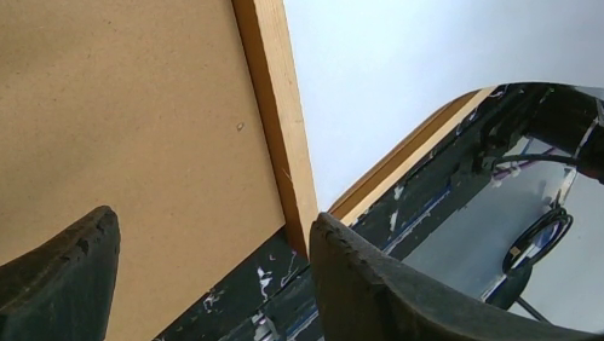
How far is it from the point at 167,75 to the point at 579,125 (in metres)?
0.473

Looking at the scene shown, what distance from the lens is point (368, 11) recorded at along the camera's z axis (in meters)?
0.292

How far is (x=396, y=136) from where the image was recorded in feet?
1.279

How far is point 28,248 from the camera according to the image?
0.206 m

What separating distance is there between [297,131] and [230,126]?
0.123 ft

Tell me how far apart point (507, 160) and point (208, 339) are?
1.363 ft

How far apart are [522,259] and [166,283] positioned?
82.4cm

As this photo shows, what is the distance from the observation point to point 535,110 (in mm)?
585

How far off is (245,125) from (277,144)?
0.075ft

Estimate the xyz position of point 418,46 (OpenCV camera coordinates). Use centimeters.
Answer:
(7.3, -8.0, 35.0)

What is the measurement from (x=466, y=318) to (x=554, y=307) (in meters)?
2.875

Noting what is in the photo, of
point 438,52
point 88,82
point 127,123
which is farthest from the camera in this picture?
point 438,52

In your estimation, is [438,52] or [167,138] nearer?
[167,138]

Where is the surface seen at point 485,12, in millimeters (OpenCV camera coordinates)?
(127, -111, 387)

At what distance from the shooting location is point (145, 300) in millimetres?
282

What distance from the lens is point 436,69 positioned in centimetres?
38.2

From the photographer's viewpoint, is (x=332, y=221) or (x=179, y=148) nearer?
(x=332, y=221)

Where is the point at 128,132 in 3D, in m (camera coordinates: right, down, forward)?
(-0.074, -0.016, 0.215)

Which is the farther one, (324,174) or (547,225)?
(547,225)

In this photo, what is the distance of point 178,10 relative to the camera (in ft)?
0.664

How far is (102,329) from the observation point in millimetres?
125

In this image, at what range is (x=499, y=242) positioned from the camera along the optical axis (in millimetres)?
846

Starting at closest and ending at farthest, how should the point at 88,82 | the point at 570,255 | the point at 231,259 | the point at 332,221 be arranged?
the point at 332,221 < the point at 88,82 < the point at 231,259 < the point at 570,255
